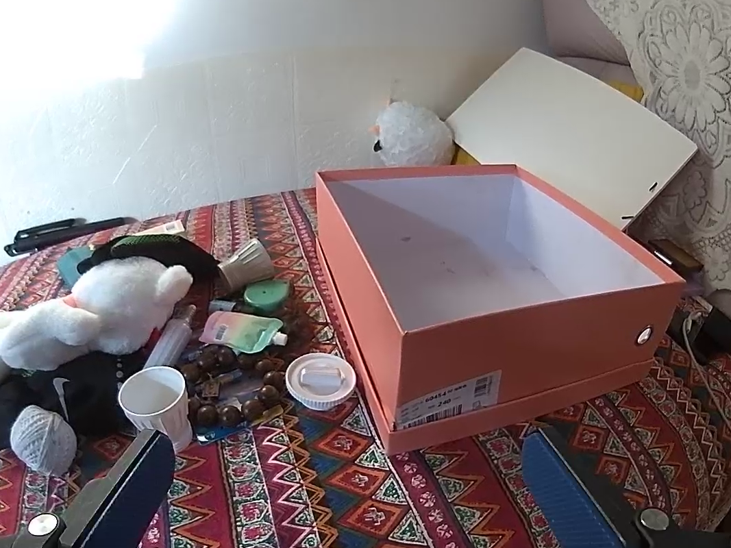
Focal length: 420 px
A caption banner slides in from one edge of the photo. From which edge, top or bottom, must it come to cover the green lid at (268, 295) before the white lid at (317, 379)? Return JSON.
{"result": "top"}

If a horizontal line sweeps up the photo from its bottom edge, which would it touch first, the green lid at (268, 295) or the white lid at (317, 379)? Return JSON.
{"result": "the white lid"}

